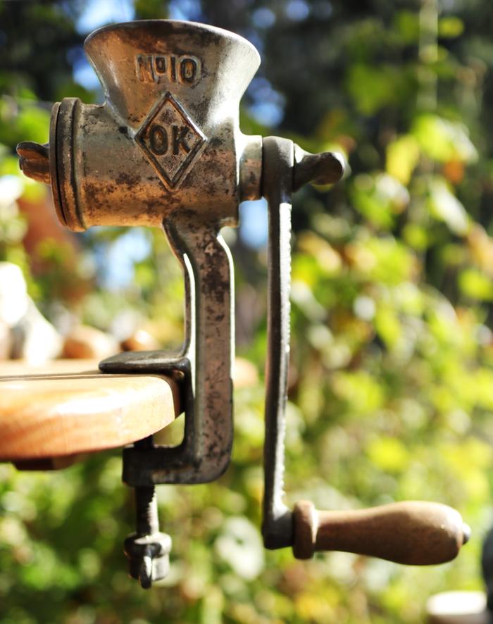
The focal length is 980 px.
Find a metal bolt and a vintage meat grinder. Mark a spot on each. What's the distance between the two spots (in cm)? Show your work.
Metal bolt: pixel (148, 538), depth ~ 49.2 cm
Vintage meat grinder: pixel (191, 198), depth ~ 47.7 cm
Difference in the image plane ~ 17.0 cm
Depth difference = 49.2 - 47.7 = 1.5 cm
Total distance = sqrt(difference in the image plane**2 + depth difference**2) = sqrt(17.0**2 + 1.5**2) = 17.1 cm
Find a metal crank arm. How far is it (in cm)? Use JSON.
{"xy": [304, 520], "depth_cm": 48.6}
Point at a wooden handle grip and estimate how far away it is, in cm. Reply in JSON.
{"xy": [382, 532], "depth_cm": 48.6}
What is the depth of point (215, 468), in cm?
48.5
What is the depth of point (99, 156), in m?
0.47
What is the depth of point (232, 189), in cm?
47.4
